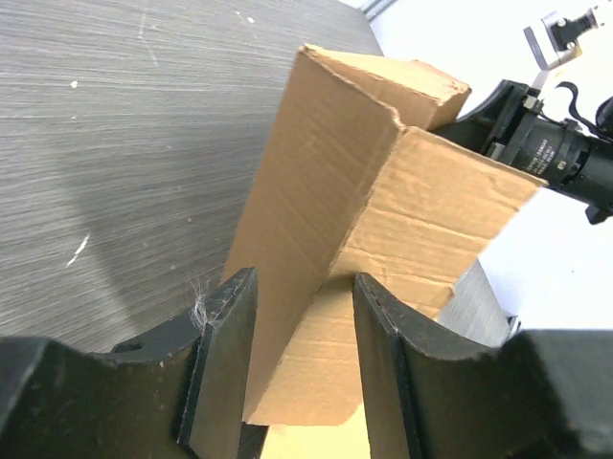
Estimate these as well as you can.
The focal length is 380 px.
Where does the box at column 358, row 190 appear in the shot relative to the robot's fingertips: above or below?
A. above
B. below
A
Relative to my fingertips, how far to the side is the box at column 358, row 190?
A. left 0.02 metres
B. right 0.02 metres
B
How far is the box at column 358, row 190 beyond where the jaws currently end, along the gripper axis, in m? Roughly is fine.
0.01 metres.
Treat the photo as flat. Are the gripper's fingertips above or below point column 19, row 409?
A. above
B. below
A
